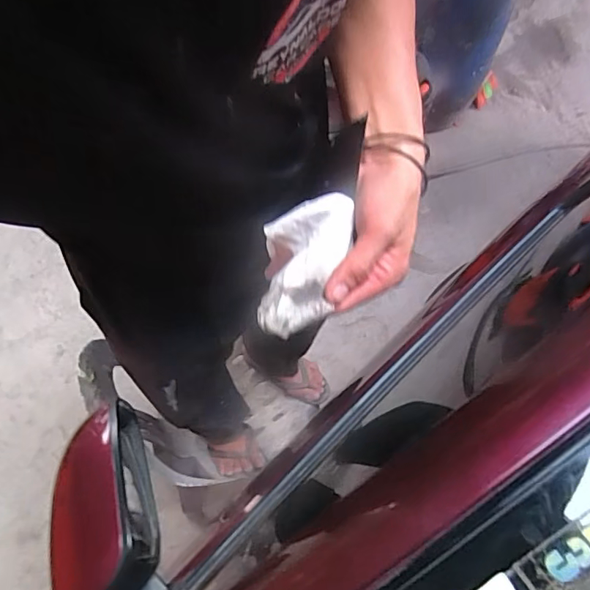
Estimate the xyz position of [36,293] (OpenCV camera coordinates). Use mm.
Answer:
(-990, -7, 1853)

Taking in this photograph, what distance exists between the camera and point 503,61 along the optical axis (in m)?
2.42

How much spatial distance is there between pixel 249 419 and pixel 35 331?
38.62 inches

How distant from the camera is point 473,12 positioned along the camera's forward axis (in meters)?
1.55

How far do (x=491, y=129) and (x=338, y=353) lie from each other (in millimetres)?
1301

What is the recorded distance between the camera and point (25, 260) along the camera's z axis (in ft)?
6.32

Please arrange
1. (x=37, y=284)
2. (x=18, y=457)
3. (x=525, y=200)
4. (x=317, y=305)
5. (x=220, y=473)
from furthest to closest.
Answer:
(x=525, y=200)
(x=37, y=284)
(x=18, y=457)
(x=220, y=473)
(x=317, y=305)

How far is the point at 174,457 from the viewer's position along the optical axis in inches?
47.57

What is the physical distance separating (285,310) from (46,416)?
5.066 ft

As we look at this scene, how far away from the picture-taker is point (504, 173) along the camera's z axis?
214.2 centimetres

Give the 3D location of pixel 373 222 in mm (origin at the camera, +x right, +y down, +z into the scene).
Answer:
(58, -53, 356)

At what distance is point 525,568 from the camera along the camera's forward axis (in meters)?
0.30

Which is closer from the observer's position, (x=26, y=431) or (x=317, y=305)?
(x=317, y=305)

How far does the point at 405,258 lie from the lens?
0.38 meters

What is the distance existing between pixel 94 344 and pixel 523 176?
1910mm

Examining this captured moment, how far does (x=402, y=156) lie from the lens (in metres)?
0.38

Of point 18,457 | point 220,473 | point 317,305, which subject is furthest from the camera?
point 18,457

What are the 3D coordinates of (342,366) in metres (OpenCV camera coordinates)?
(0.178, 0.269, 1.818)

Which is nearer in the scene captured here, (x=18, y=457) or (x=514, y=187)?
(x=18, y=457)

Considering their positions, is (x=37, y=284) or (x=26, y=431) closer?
(x=26, y=431)

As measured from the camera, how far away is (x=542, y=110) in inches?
89.28

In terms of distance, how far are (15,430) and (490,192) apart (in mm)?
2062

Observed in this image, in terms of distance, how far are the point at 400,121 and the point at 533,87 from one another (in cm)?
235.0
